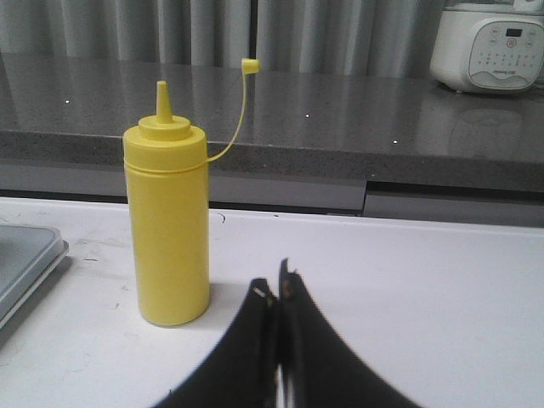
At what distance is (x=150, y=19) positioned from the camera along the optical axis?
1045 mm

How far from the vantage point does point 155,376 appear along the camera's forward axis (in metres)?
0.310

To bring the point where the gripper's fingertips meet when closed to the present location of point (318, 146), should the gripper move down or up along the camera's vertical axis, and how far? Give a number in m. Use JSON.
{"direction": "up", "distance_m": 0.092}

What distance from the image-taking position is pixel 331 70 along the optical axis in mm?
1075

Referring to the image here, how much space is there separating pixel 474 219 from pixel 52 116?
59.0 centimetres

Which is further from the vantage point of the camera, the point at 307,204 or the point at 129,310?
the point at 307,204

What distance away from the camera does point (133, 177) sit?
0.300m

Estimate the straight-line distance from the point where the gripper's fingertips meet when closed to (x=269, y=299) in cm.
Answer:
2.1

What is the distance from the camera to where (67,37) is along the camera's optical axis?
1.033 meters

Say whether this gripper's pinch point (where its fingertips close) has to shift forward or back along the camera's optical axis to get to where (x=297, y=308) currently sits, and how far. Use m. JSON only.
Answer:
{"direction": "back", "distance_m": 0.024}

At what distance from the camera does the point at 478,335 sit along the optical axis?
0.362 metres

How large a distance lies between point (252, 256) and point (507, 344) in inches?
9.94

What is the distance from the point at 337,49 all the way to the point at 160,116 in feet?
2.790

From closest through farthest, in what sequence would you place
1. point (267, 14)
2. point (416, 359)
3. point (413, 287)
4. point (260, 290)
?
point (260, 290), point (416, 359), point (413, 287), point (267, 14)

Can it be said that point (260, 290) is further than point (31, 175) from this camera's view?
No

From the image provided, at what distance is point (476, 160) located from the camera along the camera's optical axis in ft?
1.618

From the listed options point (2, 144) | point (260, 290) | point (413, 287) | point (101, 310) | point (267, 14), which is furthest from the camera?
point (267, 14)

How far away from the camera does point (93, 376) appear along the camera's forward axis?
1.008ft

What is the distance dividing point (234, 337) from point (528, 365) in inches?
13.45

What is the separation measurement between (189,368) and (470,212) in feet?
1.330

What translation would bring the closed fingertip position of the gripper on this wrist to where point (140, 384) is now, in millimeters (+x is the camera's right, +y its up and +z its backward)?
(-97, -105, -185)

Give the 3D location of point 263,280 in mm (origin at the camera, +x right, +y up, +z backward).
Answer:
(-3, -23, -113)

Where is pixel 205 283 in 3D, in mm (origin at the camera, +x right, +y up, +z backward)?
(-62, -78, -369)

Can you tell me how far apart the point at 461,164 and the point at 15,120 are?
57.7 cm

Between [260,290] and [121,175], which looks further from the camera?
[121,175]

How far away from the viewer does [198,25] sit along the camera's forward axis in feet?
3.355

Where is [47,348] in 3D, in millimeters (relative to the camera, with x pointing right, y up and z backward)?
(-179, -120, -330)
